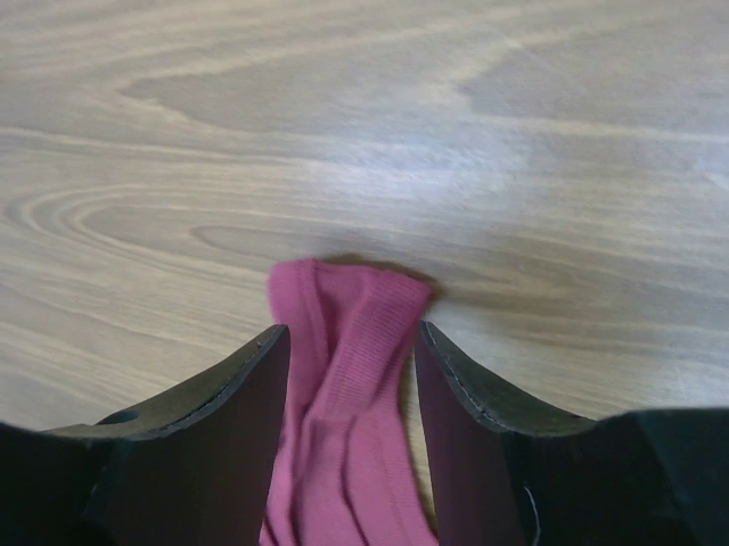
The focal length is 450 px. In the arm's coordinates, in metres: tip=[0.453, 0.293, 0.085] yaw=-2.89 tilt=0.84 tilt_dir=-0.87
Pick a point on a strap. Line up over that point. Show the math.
Strap: pixel (342, 398)
Spot straight below the gripper: (399, 309)
Error right in the image ≈ -0.028 m
Error up in the image ≈ -0.044 m
Image right, in the arm's axes = (cos(yaw), sin(yaw)) = (cos(-2.89), sin(-2.89)) = (-0.969, -0.249)
Image up, in the arm's axes = (-sin(yaw), cos(yaw)) = (0.249, -0.969)
Move = error right × image right + error up × image up = -0.028 × (-0.969, -0.249) + (-0.044) × (0.249, -0.969) = (0.016, 0.050) m
Goal = tip + move = (0.453, 0.293) + (0.016, 0.050) = (0.469, 0.343) m
Length of the move = √(0.016² + 0.050²) = 0.052 m
Lined up to begin with (within 0.02 m)? 0.052 ≥ 0.02, so no
